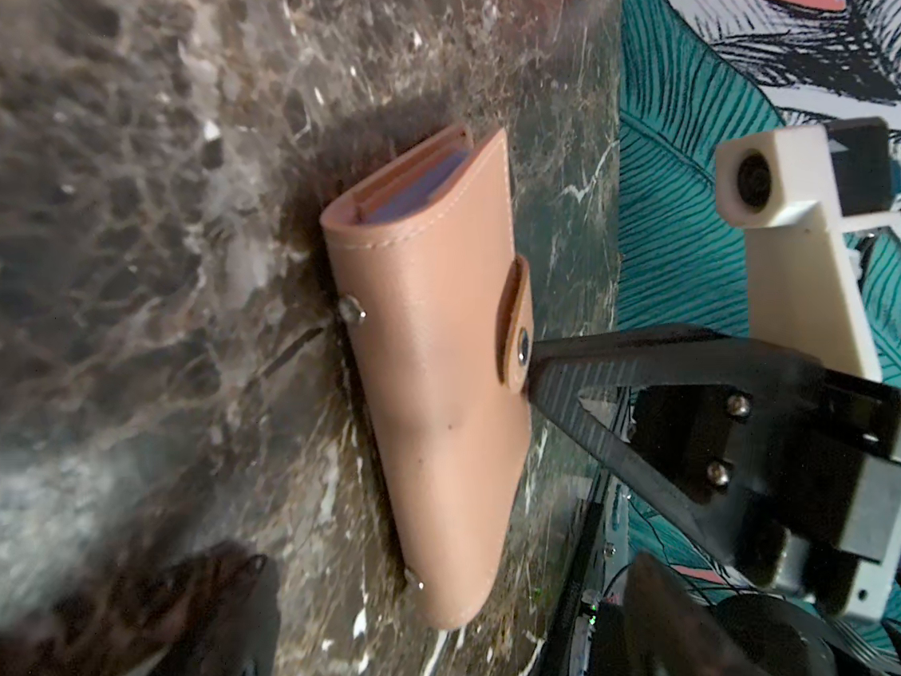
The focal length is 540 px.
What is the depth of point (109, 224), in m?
0.07
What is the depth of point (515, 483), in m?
0.17
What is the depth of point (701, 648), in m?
0.07
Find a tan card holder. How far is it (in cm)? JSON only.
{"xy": [431, 276], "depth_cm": 10.5}
